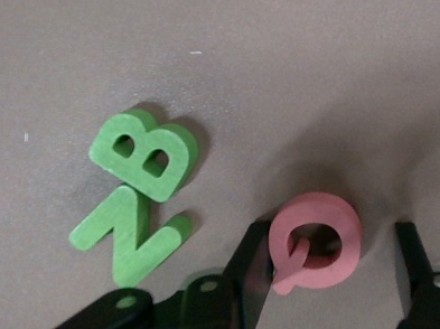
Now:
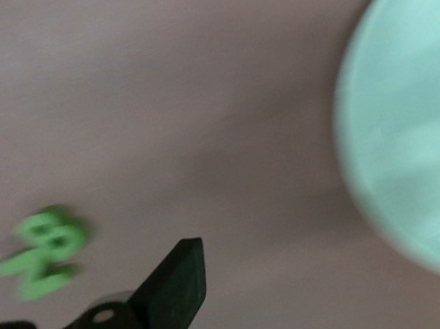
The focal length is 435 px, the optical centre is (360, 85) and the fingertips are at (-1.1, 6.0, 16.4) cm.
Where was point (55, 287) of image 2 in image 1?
[167, 253]
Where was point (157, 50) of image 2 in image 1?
out of view
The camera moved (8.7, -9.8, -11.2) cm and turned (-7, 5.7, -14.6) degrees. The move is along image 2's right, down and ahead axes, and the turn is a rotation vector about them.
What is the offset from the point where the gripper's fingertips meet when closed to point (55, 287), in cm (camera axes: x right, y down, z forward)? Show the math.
In image 1: (167, 253)
Lens distortion: small
Without the rotation = (167, 253) rotated by (7, -5.7, 14.6) degrees = (89, 142)
Parallax in y = 142 − 287 = -145 px
Pixels from centre = 142 − 85 = 57 px
Depth = (focal length × move down − pixels from centre × move ahead) ÷ parallax = (435 × (-9.8) − 57 × (-11.2)) ÷ (-145) = (-4263 − (-638.4)) ÷ (-145) = -3624.6 ÷ (-145) = 25.0 cm
Right of the camera ≈ -17.8 cm
Down from the camera ≈ 11.7 cm
Offset = (right, down, depth) − fingertips = (-17.8, 11.7, 25.0) − (-1.1, 6.0, 16.4) = (-16.7, 5.7, 8.6) cm
Would closing now pinch that exact spot? no
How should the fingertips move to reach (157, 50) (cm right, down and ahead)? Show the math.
In image 1: out of view, so can't triangulate
Depth by eye ≈ 22.2 cm
Right of the camera = (x − centre x) × depth ÷ focal length = (157 − 360) × 22.2 ÷ 435 = -10.4 cm
Down from the camera = (y − centre y) × depth ÷ focal length = (50 − 85) × 22.2 ÷ 435 = -1.8 cm
Offset = (right, down, depth) − fingertips = (-10.4, -1.8, 22.2) − (-1.1, 6.0, 16.4) = (-9.3, -7.8, 5.8) cm
Would closing now pinch that exact spot? no
